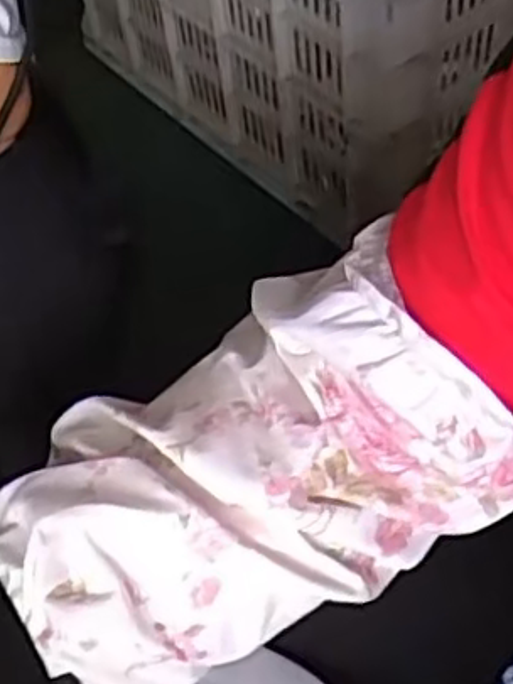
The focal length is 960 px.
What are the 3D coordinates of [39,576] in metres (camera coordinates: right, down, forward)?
(-0.070, 0.075, 0.322)

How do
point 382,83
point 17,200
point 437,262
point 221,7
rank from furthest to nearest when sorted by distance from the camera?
point 221,7
point 382,83
point 17,200
point 437,262

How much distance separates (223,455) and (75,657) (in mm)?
81

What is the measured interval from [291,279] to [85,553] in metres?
0.13

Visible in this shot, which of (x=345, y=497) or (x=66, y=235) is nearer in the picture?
(x=345, y=497)

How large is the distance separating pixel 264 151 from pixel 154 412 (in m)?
0.84

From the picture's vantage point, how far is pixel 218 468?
0.34 metres

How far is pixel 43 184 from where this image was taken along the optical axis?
22.85 inches

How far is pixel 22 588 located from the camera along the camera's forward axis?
12.81 inches

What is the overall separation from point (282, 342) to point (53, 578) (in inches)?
4.35

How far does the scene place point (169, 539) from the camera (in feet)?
1.10

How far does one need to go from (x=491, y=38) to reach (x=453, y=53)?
55 millimetres

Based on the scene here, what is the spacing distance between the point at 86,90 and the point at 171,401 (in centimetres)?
89.8

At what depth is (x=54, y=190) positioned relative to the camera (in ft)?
1.91

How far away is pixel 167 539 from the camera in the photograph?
1.093ft

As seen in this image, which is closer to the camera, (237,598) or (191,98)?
(237,598)

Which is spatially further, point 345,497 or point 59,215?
point 59,215

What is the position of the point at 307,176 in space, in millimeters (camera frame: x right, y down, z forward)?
(58, -186, 1064)

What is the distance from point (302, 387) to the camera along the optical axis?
1.164 feet

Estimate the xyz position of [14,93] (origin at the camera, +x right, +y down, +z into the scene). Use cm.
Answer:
(-13.5, -13.8, 52.2)

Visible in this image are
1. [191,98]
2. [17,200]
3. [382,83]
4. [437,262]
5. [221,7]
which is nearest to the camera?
[437,262]

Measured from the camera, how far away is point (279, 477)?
336mm

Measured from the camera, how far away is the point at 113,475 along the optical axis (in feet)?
1.11
